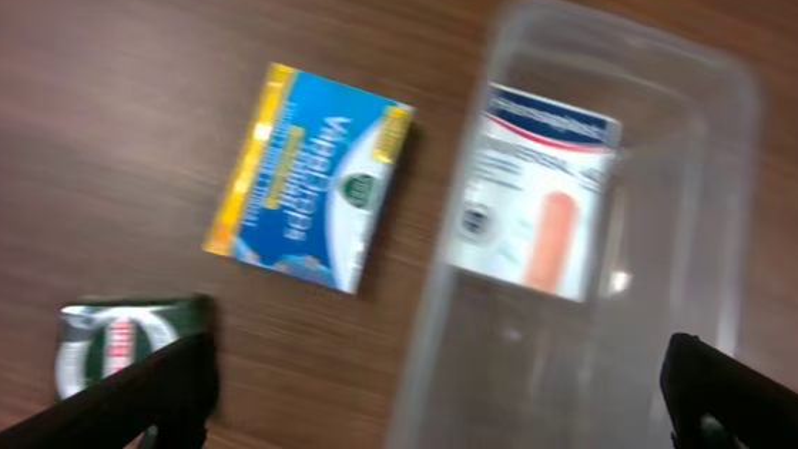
Could you work out the full three-part move from my fingertips to the container at (532, 371)? Roughly is fine. Right 6 cm, down 15 cm, forward 14 cm
Side of the lozenge box at (294, 221) with respect to the end effector: left or right? Left
How far is the lozenge box at (294, 221) in front of your fingers, counting only the direction they point? Roughly is fine. 14 cm
